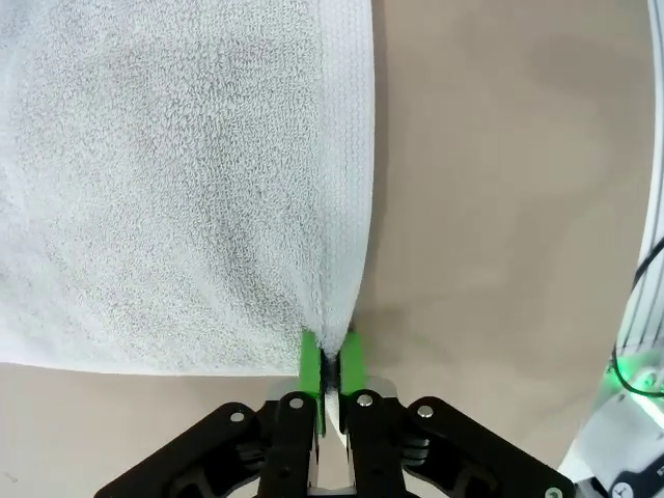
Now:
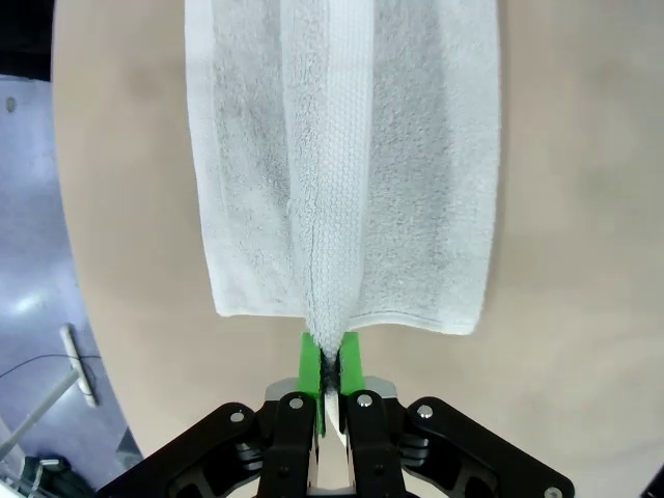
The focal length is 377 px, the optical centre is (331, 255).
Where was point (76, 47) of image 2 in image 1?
out of view
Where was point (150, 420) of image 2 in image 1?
out of view
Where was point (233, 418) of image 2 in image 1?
on the gripper
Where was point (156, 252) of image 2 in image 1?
out of view
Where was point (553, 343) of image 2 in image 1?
[170, 412]
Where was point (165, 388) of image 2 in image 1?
out of view
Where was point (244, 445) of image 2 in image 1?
on the gripper
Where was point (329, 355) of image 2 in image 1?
moved
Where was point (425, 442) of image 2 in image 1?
on the gripper
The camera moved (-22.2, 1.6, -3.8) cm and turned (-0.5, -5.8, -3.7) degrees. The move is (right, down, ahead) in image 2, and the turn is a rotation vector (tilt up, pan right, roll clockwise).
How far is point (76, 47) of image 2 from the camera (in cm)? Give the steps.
Same point in image 1: out of view, so can't triangulate
Depth by eye ≈ 19.0 cm
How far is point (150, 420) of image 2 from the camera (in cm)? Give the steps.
Same point in image 1: out of view, so can't triangulate
Depth by eye ≈ 29.9 cm
